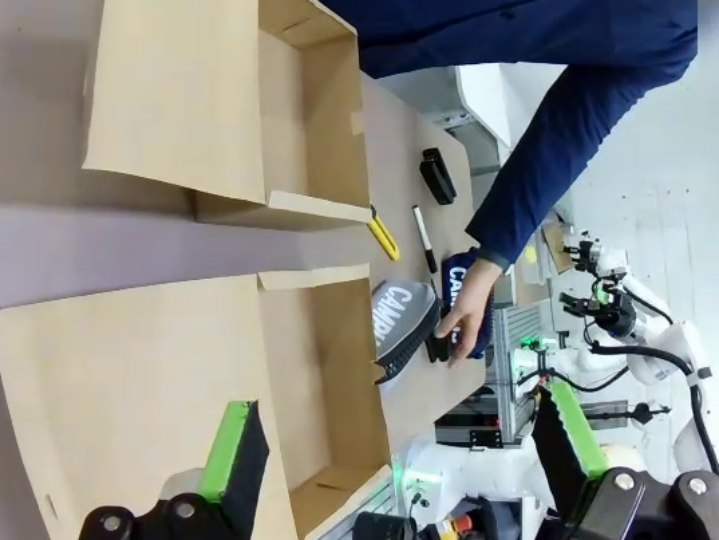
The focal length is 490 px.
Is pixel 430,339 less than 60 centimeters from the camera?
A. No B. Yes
A.

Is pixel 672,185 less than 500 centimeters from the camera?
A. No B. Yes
B.

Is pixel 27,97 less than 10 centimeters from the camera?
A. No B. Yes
A.

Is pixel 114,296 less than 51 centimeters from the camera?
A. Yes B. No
A.

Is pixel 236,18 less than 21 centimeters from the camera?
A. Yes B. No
B.

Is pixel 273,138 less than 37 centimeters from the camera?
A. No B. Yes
A.

